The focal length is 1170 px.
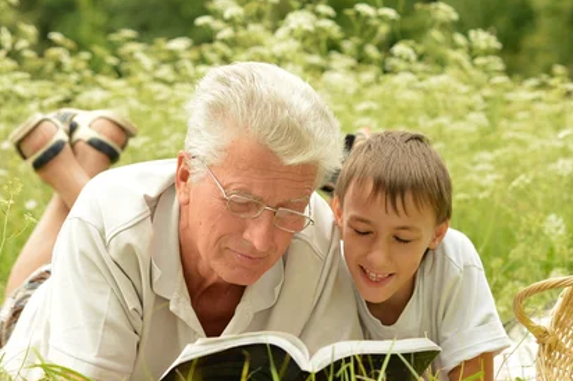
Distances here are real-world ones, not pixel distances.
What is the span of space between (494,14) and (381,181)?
61.8 feet

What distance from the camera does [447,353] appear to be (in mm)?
3329

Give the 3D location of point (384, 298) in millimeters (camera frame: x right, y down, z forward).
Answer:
(266, 292, 3168)

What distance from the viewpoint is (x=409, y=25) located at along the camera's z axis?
17.1m

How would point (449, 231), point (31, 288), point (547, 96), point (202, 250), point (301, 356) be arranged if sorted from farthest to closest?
point (547, 96) > point (31, 288) > point (449, 231) > point (202, 250) > point (301, 356)

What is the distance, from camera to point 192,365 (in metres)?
2.44

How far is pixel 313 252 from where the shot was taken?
318 centimetres

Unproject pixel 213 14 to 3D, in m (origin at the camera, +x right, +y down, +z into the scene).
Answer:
(-1.25, -3.02, 20.19)

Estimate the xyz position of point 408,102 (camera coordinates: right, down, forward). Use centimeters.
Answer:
(76, -55, 732)

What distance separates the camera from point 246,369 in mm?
2390

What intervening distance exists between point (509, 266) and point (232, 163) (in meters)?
2.82

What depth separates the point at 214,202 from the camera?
2.84m

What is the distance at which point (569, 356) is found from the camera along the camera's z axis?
3.99 metres

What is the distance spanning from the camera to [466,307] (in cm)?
335

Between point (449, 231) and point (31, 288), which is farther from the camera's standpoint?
point (31, 288)

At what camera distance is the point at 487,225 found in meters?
5.81

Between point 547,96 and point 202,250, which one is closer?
point 202,250

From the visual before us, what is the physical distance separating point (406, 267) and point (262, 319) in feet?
1.36

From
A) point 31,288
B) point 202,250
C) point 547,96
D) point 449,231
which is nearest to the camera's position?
point 202,250

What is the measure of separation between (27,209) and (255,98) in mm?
3312

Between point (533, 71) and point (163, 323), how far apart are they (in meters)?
16.9

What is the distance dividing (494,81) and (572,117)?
36.0 inches

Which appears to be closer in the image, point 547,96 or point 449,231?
point 449,231
